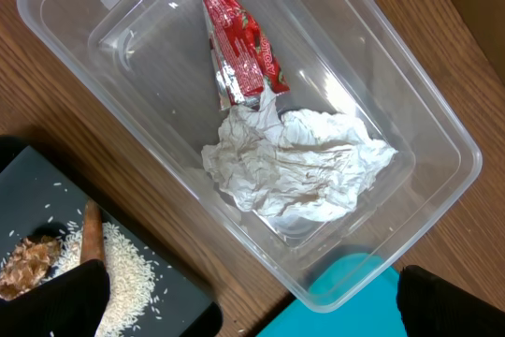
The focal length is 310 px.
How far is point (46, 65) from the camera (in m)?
0.286
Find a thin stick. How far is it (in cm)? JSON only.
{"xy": [93, 238], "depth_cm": 29.1}
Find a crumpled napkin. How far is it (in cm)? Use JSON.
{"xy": [300, 173], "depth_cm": 29.3}
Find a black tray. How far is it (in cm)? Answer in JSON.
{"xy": [10, 187], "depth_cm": 29.2}
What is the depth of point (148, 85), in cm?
29.6
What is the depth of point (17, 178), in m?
0.292
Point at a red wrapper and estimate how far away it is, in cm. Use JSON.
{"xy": [244, 51], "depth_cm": 26.9}
